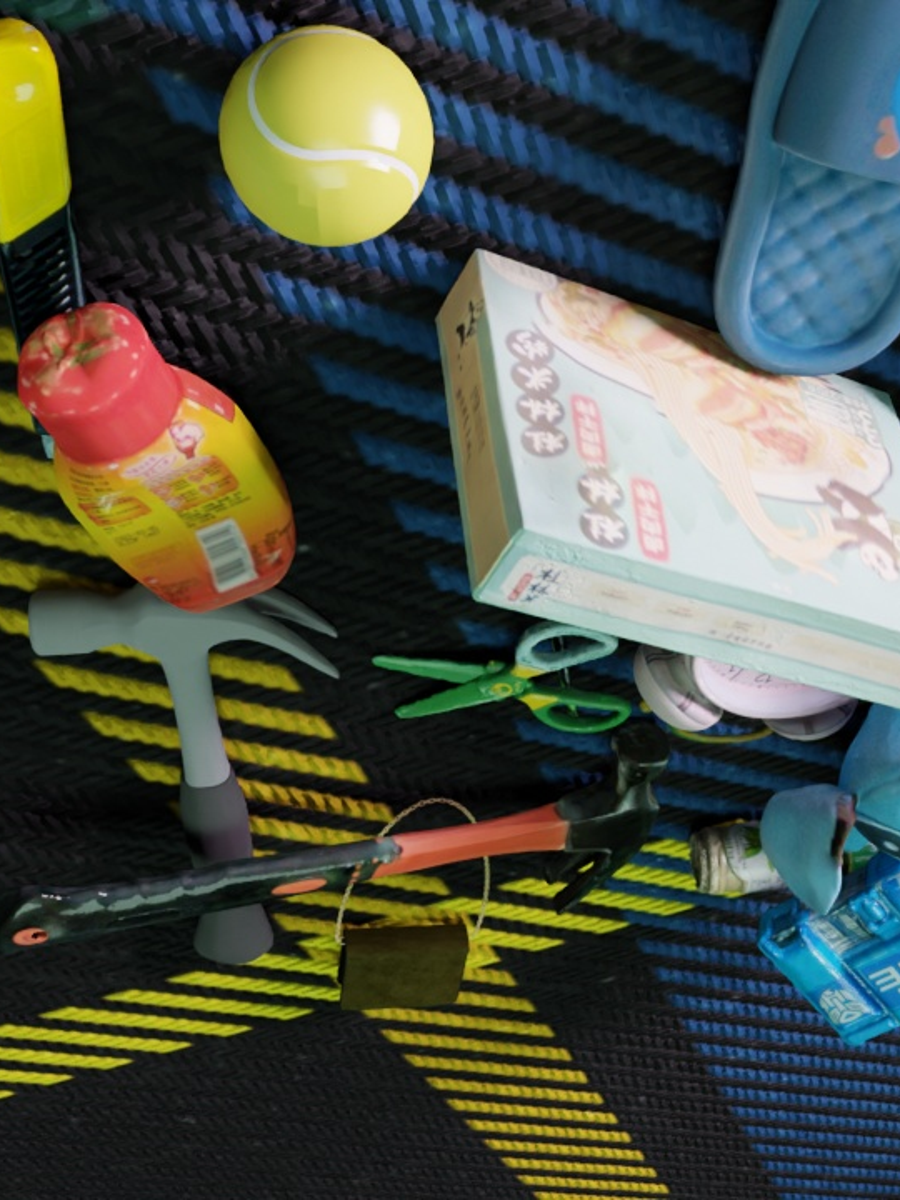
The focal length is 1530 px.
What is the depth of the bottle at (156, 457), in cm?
56.2
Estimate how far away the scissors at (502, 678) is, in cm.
71.0
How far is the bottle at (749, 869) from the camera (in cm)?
85.7
